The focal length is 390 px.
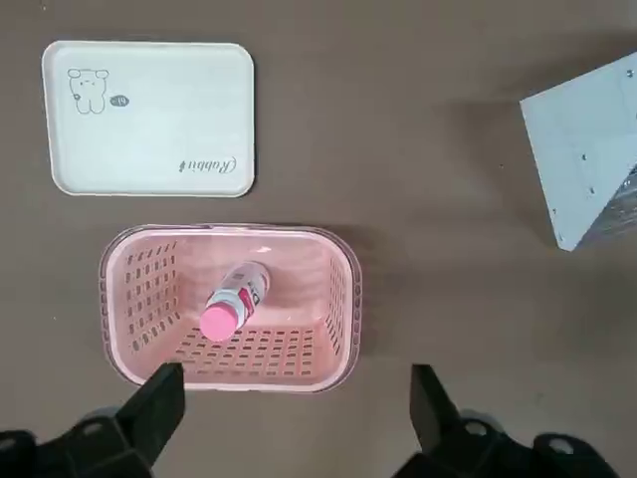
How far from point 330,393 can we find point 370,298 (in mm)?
177

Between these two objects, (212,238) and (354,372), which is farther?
(354,372)

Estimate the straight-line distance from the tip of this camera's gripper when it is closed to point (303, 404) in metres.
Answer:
0.538

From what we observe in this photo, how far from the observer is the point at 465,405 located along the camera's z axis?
646mm

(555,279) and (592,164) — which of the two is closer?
(592,164)

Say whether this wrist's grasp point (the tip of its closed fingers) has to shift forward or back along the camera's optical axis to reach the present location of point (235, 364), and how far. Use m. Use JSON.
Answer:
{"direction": "forward", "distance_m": 0.355}

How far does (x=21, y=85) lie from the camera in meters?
0.571

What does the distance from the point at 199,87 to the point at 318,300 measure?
1.212 ft

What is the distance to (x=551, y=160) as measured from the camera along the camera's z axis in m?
0.547

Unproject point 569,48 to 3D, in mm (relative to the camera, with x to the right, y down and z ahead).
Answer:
(366, -288, 561)

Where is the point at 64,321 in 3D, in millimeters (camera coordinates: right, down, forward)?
(-418, 125, 625)

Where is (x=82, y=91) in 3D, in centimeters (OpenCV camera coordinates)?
(-35.4, -22.8, 56.9)

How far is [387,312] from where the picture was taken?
2.041 ft

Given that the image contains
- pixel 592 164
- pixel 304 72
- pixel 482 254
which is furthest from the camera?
pixel 482 254

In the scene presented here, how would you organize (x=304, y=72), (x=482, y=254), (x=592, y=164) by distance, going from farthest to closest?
1. (x=482, y=254)
2. (x=304, y=72)
3. (x=592, y=164)

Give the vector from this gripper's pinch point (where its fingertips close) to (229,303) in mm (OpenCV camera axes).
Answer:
(-93, 15, 276)

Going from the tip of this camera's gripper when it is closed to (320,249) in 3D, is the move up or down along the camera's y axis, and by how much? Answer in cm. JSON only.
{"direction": "up", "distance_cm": 4.3}

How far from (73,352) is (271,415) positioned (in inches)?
13.58

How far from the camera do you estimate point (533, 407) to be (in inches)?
25.45

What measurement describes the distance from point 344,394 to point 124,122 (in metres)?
0.552

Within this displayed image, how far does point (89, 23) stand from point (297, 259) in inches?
18.15

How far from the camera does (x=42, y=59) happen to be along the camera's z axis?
563mm

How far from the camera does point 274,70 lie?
56.7 centimetres

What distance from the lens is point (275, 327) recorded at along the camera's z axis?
0.614m

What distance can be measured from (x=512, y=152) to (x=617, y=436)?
518mm

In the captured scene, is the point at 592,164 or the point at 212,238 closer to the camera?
the point at 592,164

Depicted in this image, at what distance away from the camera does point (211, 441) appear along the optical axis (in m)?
0.657
